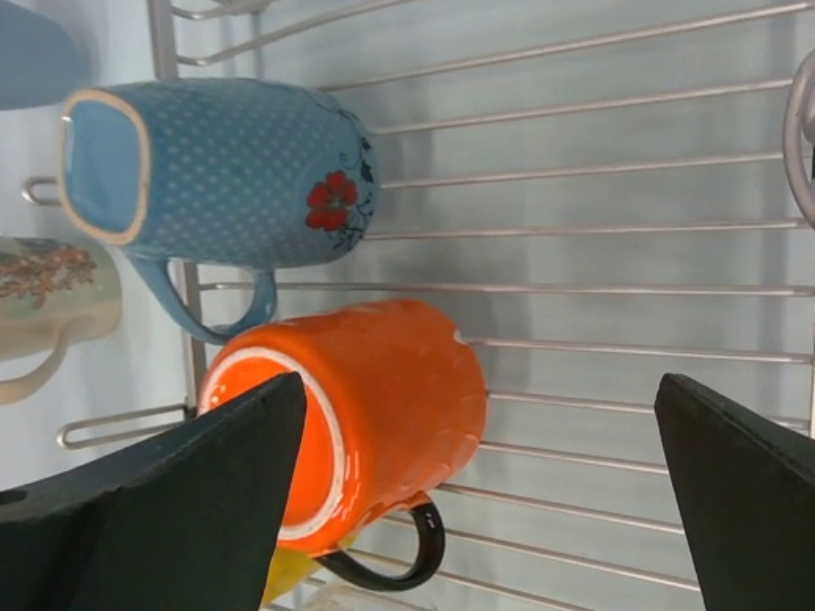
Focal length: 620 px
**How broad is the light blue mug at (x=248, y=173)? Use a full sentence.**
The breadth of the light blue mug at (x=248, y=173) is about 9.9 cm.

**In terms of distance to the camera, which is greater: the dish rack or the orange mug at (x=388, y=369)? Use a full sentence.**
Of the dish rack and the orange mug at (x=388, y=369), the one with the larger depth is the dish rack.

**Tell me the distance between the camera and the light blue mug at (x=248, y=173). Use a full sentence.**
The distance between the lens and the light blue mug at (x=248, y=173) is 22.0 cm.

